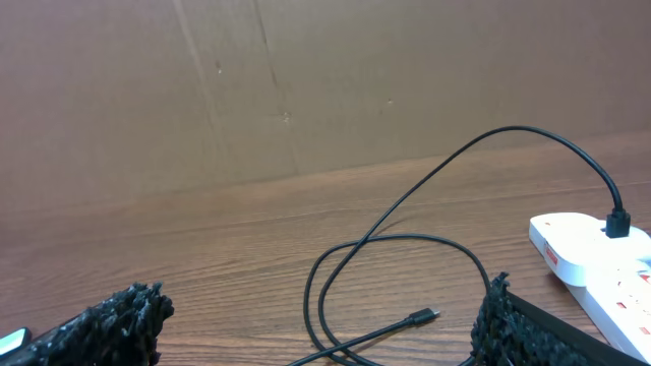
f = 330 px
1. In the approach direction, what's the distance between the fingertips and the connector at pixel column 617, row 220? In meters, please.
~0.151 m.
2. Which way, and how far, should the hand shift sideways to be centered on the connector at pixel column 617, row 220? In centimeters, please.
23.1 cm right.
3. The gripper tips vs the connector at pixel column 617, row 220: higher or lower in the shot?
Lower.
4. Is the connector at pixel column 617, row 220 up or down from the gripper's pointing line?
Down.
